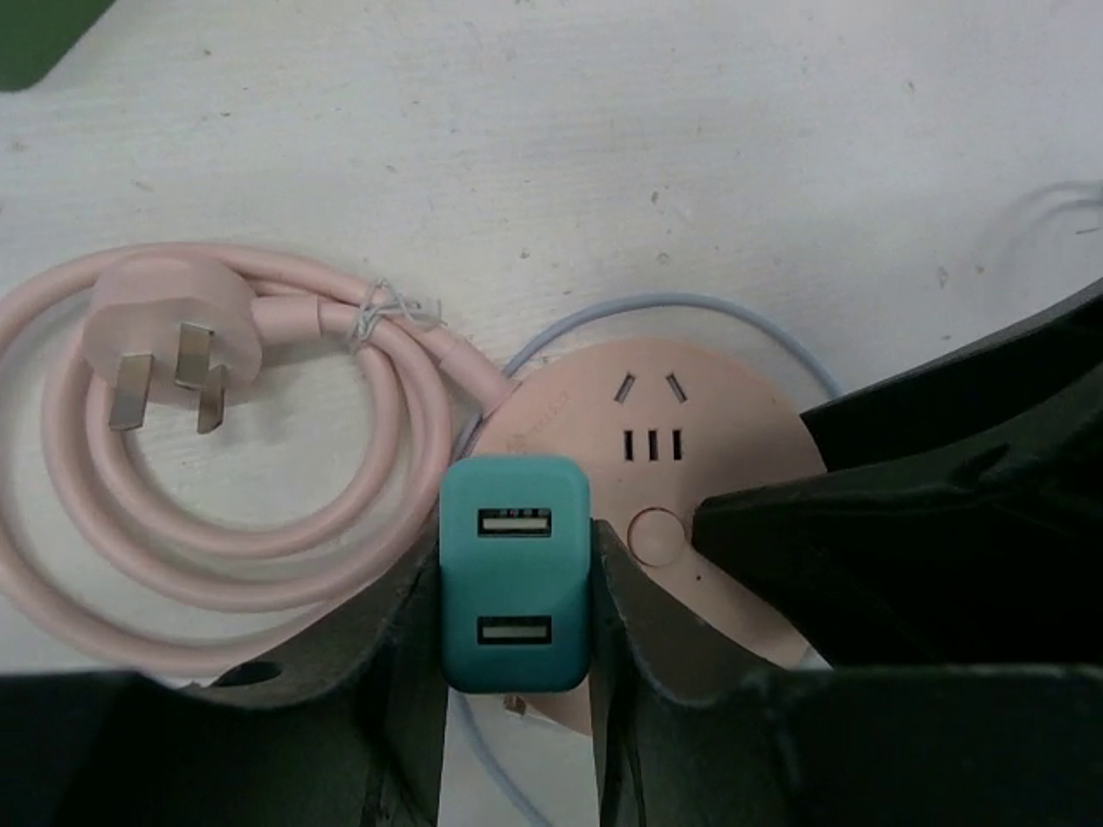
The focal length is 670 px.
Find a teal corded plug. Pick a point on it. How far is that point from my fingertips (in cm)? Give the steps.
Where the fingertips would meet: pixel (525, 530), depth ≈ 14.8 cm
Teal corded plug: pixel (514, 512), depth ≈ 11.3 cm
Ahead = object depth − fingertip depth = 11.3 − 14.8 = -3.5 cm
Right of the fingertips ≈ 0.0 cm
Down from the fingertips ≈ -0.9 cm
Straight-line distance = √(ahead² + right² + down²) = √((-3.5)² + 0.0² + (-0.9)²) = 3.6 cm
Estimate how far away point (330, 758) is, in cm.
6.6
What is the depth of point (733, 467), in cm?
16.7
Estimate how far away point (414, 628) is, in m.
0.104
